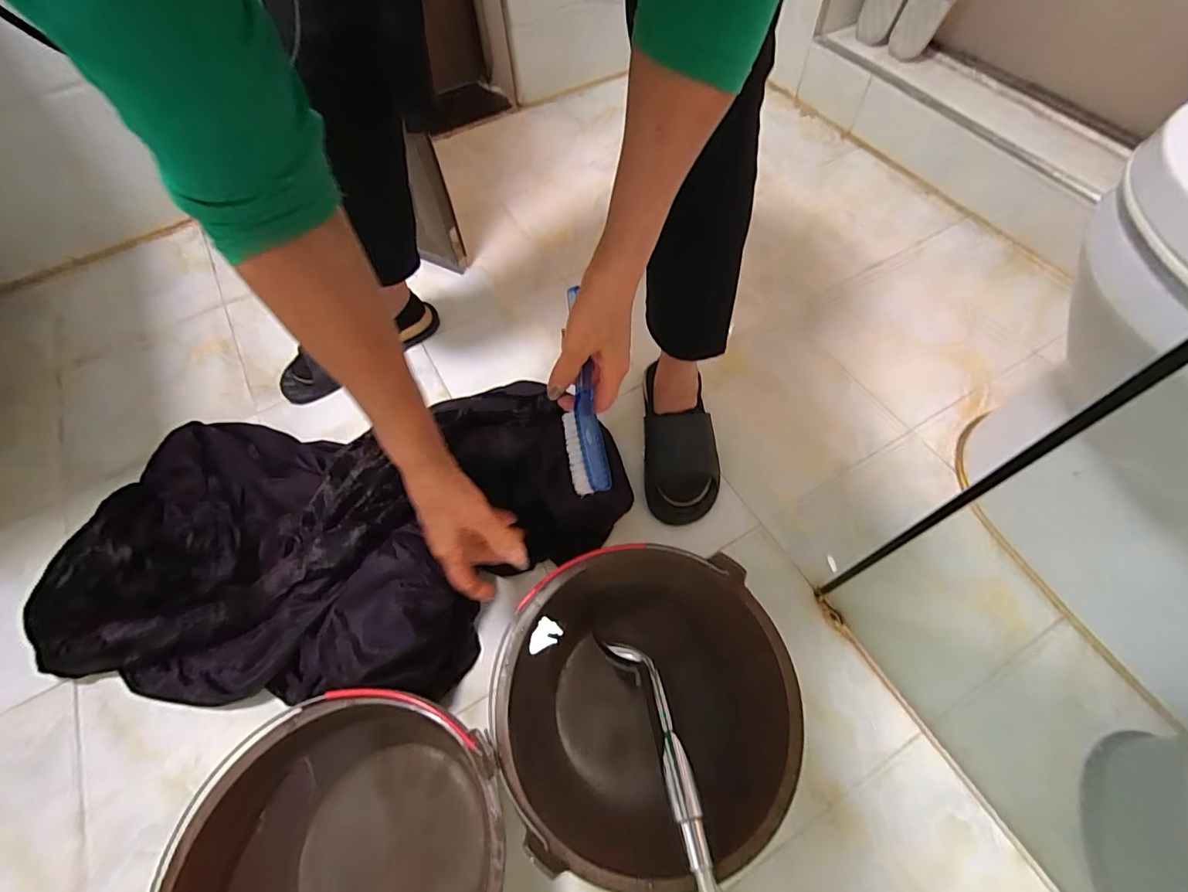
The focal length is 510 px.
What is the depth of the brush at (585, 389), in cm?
46.7
